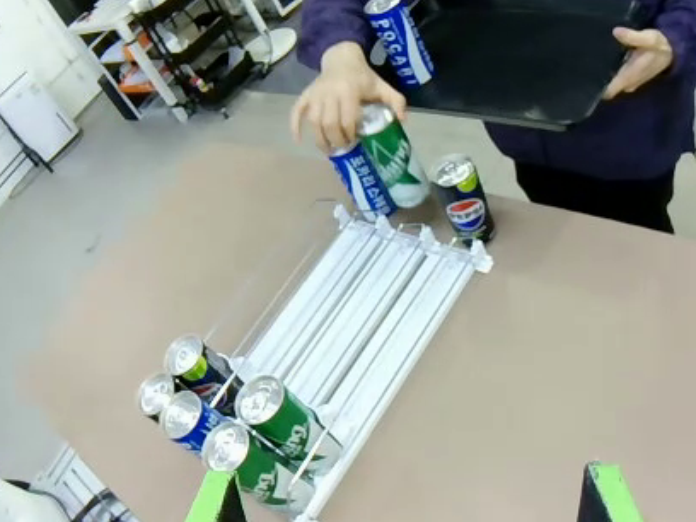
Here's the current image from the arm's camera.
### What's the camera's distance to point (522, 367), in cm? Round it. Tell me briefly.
In this image, the depth of point (522, 367) is roughly 62cm.

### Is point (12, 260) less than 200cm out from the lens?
no

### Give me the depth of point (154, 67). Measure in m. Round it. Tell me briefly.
The camera is separated from point (154, 67) by 2.93m.

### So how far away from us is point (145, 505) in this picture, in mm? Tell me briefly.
The camera sees point (145, 505) at a depth of 724mm.

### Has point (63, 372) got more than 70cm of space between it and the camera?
yes

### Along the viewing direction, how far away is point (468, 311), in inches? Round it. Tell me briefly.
The z-distance from the camera to point (468, 311) is 28in.

